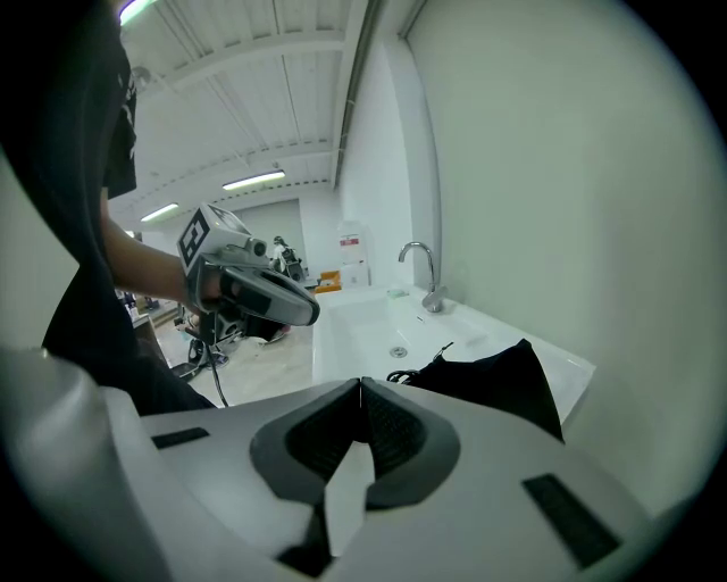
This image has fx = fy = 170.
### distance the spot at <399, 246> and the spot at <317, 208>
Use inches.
143.7 inches.

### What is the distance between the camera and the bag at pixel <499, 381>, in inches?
8.3 inches.

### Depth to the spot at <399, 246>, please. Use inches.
37.0 inches.

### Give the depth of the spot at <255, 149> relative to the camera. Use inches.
75.3 inches.

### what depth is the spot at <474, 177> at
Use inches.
20.0 inches.

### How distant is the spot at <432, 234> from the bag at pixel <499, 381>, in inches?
28.3 inches.

